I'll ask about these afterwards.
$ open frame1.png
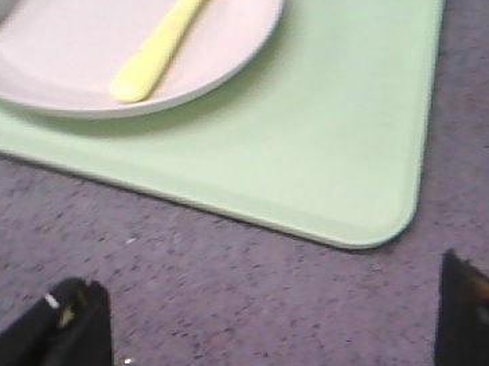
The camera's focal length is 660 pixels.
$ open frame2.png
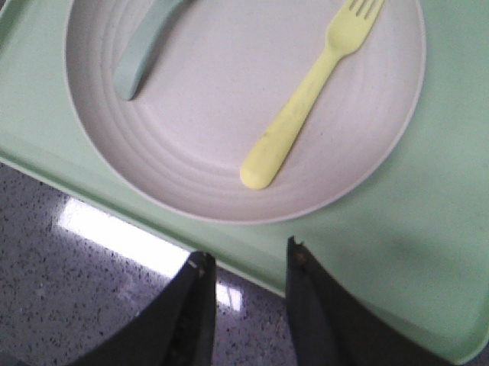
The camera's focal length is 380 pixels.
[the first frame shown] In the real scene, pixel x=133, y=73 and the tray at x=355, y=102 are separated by 0.131 m, point to point.
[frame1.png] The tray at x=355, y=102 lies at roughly 0.390 m from the camera.
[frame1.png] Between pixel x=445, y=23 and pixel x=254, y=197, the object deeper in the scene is pixel x=445, y=23.
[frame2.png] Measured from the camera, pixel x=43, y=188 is 0.259 m away.
